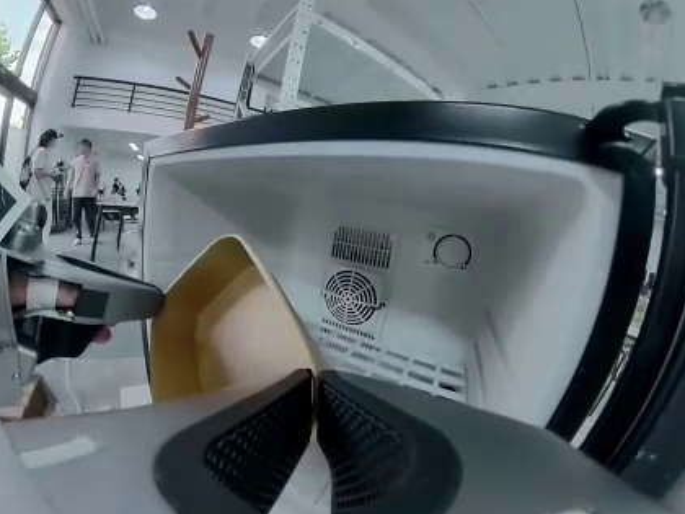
The depth of the round fan grille is 13.5 in.
A gripper closing on the round fan grille needs an opening of about 3.2 in.
